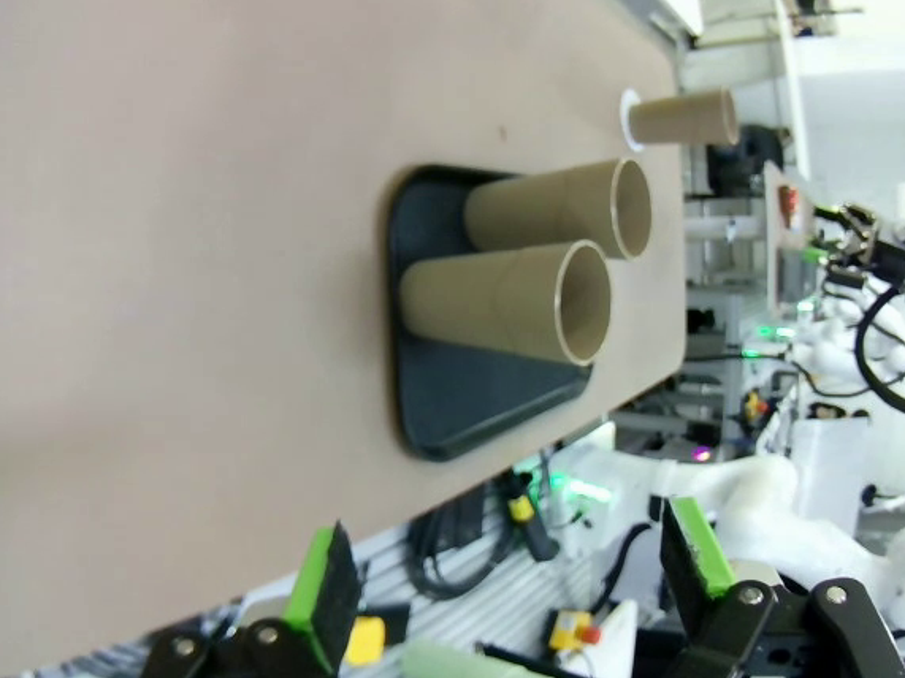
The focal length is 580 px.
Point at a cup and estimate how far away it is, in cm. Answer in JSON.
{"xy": [530, 301], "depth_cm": 37.6}
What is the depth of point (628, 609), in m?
1.13
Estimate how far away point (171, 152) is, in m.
0.32
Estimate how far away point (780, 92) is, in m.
3.31
